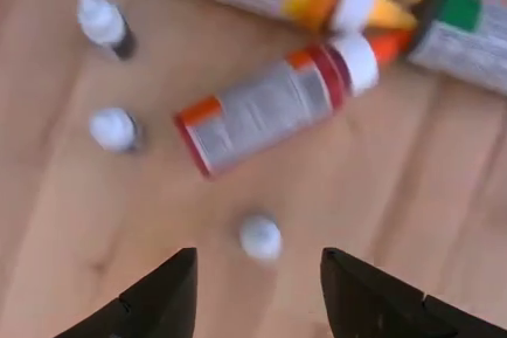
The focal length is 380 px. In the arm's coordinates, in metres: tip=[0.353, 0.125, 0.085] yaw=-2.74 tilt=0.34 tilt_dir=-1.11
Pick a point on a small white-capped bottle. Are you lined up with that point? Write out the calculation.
Small white-capped bottle: pixel (259, 238)
Spot straight below the gripper: (257, 237)
Error right in the image ≈ 0.001 m
Error up in the image ≈ 0.000 m
Image right, in the arm's axes = (cos(yaw), sin(yaw)) = (cos(-2.74), sin(-2.74)) = (-0.920, -0.391)
Image up, in the arm's axes = (-sin(yaw), cos(yaw)) = (0.391, -0.920)
Move = error right × image right + error up × image up = 0.001 × (-0.920, -0.391) + 0.000 × (0.391, -0.920) = (-0.001, 0.000) m
Goal = tip + move = (0.353, 0.125) + (-0.001, 0.000) = (0.352, 0.125) m
Length of the move = √((-0.001)² + 0.000²) = 0.001 m
Lined up (within 0.02 m)? 0.001 < 0.02, so yes
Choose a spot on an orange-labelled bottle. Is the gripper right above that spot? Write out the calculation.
Orange-labelled bottle: pixel (263, 103)
Spot straight below the gripper: (257, 237)
Error right in the image ≈ 0.001 m
Error up in the image ≈ 0.061 m
Image right, in the arm's axes = (cos(yaw), sin(yaw)) = (cos(-2.74), sin(-2.74)) = (-0.920, -0.391)
Image up, in the arm's axes = (-sin(yaw), cos(yaw)) = (0.391, -0.920)
Move = error right × image right + error up × image up = 0.001 × (-0.920, -0.391) + 0.061 × (0.391, -0.920) = (0.023, -0.057) m
Goal = tip + move = (0.353, 0.125) + (0.023, -0.057) = (0.376, 0.068) m
Length of the move = √(0.023² + (-0.057)²) = 0.061 m
Lined up (within 0.02 m)? 0.061 ≥ 0.02, so no
